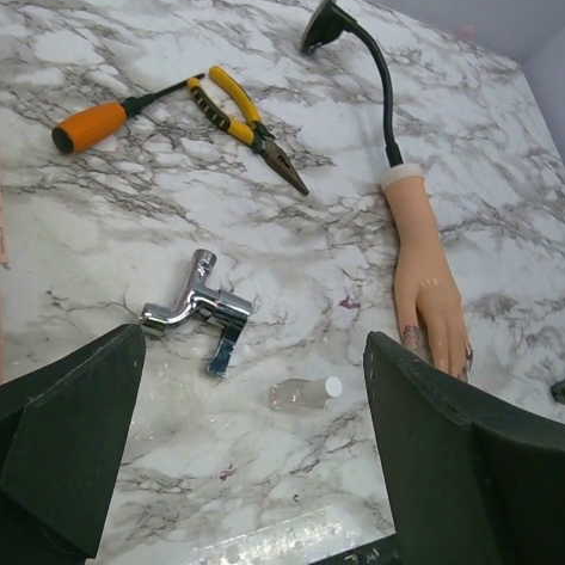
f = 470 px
how far is the hand from the small bottle @ column 294, row 394 at the finger tips
Answer:
225mm
How much further along its pointing direction must the tool tip go to reach the level of the pliers @ column 251, row 131?
Answer:
335mm
